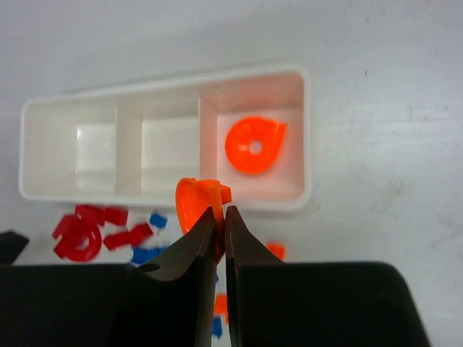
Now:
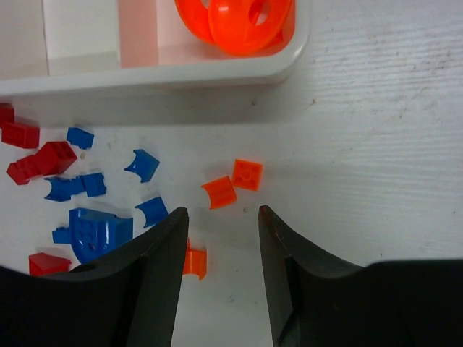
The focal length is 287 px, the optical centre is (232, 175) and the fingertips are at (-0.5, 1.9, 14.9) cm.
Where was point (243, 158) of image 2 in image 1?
[273, 240]
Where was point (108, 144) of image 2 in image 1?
[177, 227]
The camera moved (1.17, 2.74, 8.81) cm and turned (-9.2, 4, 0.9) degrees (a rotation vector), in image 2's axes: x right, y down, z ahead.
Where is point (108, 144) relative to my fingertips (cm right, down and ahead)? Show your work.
In image 1: (177, 227)
Lens distortion: small
With the camera's turn undone = (177, 227) rotated by (9.2, -4, -0.9) degrees = (157, 182)
Disparity in x = 157 - 108 = 49 px
Pixels from centre = 157 - 232 = -75 px
Depth = (focal length * move right - pixels from centre * move ahead) / disparity = (287 * 1.17 - (-75) * 8.81) / 49 = (335.79 - (-660.75)) / 49 = 996.54 / 49 = 20.3 cm
Right of the camera = (x - centre x) * depth / focal length = (108 - 232) * 20.3 / 287 = -8.8 cm
Down from the camera = (y - centre y) * depth / focal length = (144 - 175) * 20.3 / 287 = -2.2 cm
Offset = (right, down, depth) - fingertips = (-8.8, -2.2, 20.3) - (-0.5, 1.9, 14.9) = (-8.3, -4.1, 5.4) cm
If I closed now, would that point be between the fingertips? no
